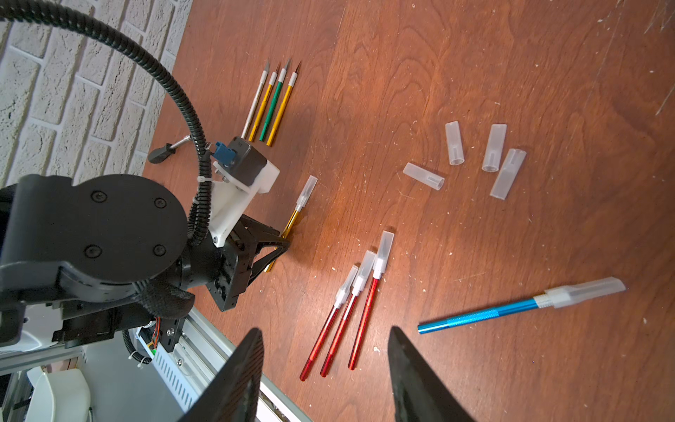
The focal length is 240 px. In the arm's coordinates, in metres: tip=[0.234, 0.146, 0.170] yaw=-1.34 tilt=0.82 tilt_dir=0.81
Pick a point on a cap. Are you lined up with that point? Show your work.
Cap: pixel (387, 236)
Where the gripper would land if lowered vertically: (327, 342)
Gap right in the picture ~ -0.019 m (measured in the arm's xy plane; from this camera angle, the point appears right of the landing spot)
Gap up in the picture ~ 0.052 m
Picture right, in the arm's axes = (cos(yaw), sin(yaw)) = (cos(-1.34), sin(-1.34)) = (0.229, -0.973)
Picture up, in the arm's axes = (-sin(yaw), cos(yaw)) = (0.973, 0.229)
Move = gap right * picture right + gap up * picture up = -0.019 * (0.229, -0.973) + 0.052 * (0.973, 0.229) = (0.046, 0.030) m
Target = tip + move = (0.234, 0.146) + (0.046, 0.030) = (0.280, 0.176) m
Length of the move = sqrt(0.046**2 + 0.030**2) = 0.055 m
Lined up (within 0.02 m)? 0.055 >= 0.02, so no
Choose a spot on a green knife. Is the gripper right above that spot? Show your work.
Green knife: pixel (282, 74)
Where the gripper would land if lowered vertically: (327, 342)
Gap right in the picture ~ -0.176 m
Gap up in the picture ~ 0.294 m
Picture right, in the arm's axes = (cos(yaw), sin(yaw)) = (cos(-1.34), sin(-1.34)) = (0.229, -0.973)
Picture up, in the arm's axes = (-sin(yaw), cos(yaw)) = (0.973, 0.229)
Move = gap right * picture right + gap up * picture up = -0.176 * (0.229, -0.973) + 0.294 * (0.973, 0.229) = (0.246, 0.239) m
Target = tip + move = (0.234, 0.146) + (0.246, 0.239) = (0.480, 0.385) m
Length of the move = sqrt(0.246**2 + 0.239**2) = 0.343 m
Lined up (within 0.02 m)? 0.343 >= 0.02, so no
